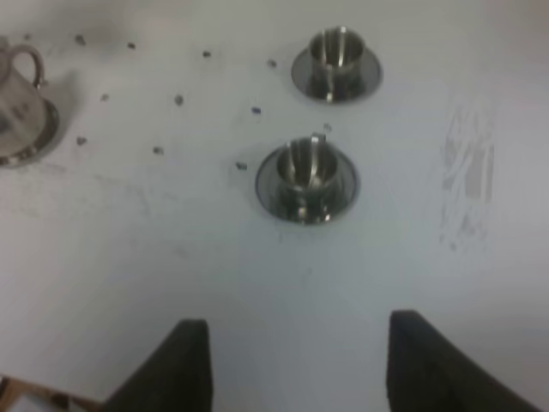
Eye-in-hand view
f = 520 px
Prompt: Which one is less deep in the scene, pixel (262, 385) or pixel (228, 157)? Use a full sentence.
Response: Pixel (262, 385) and pixel (228, 157) differ in depth, and the closer of them is pixel (262, 385).

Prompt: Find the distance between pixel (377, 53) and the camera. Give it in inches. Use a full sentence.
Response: From the viewpoint of this photo, pixel (377, 53) is 23 inches away.

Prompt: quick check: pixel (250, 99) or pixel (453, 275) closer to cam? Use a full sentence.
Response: Of pixel (250, 99) and pixel (453, 275), the lower depth value goes to pixel (453, 275).

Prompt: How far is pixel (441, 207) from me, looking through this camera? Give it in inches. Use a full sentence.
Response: Pixel (441, 207) appears at a camera distance of 18 inches.

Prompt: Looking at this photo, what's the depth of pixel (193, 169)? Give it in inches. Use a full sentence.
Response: The depth of pixel (193, 169) is 20 inches.

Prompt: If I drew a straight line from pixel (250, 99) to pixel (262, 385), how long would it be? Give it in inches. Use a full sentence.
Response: The actual distance between pixel (250, 99) and pixel (262, 385) is close to 12 inches.

